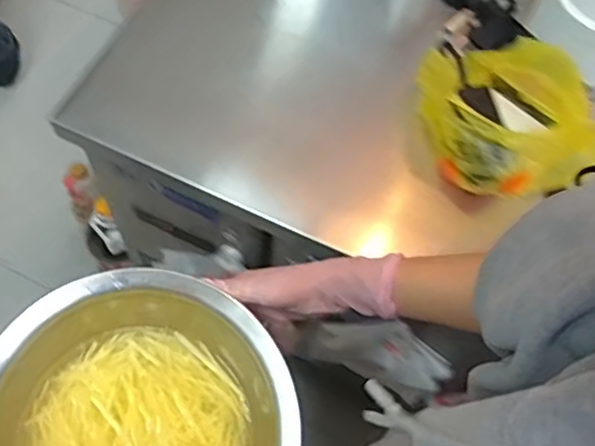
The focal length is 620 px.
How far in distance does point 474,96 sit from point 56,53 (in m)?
1.40

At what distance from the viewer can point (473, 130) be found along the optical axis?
28.69 inches

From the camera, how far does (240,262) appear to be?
0.94 m

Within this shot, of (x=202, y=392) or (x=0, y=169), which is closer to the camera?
(x=202, y=392)

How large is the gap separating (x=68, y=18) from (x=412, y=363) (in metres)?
1.51

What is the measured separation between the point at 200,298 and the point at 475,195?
41.0 cm

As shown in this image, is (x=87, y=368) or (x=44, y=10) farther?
(x=44, y=10)

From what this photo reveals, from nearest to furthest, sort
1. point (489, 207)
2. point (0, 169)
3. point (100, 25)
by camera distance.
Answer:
point (489, 207), point (0, 169), point (100, 25)

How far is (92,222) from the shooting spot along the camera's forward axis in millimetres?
1276

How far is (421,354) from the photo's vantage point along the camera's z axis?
93.3 cm

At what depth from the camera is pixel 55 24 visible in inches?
71.92

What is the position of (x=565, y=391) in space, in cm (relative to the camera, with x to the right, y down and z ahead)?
(10.9, 6.9, 26.4)

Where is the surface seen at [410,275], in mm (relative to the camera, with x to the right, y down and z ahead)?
(98, 45, 551)

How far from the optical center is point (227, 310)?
0.54 m

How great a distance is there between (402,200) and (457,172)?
79 millimetres

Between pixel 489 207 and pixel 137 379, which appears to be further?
pixel 489 207

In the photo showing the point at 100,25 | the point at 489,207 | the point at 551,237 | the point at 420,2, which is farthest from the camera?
the point at 100,25

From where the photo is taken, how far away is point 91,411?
0.57 metres

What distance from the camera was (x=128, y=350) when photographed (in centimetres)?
60.0

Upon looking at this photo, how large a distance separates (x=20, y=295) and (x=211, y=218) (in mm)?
837

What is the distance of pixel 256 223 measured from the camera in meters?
0.79

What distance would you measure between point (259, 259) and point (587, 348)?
0.65 metres

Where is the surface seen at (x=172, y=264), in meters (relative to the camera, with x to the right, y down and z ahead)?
(-0.208, 0.069, 1.026)
